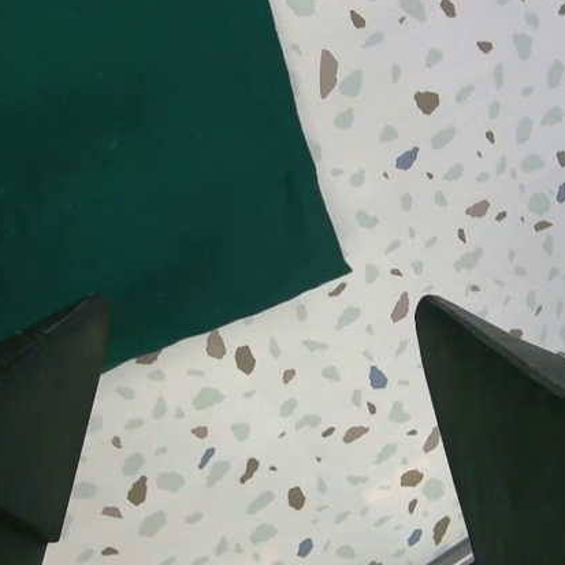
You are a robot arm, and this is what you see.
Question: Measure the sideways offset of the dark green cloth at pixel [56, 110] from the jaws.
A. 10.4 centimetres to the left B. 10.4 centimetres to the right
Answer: A.

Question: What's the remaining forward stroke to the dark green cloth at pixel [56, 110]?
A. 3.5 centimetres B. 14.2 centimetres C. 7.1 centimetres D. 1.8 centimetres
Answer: B.

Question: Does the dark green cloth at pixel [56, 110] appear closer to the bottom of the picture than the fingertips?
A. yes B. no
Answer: B.

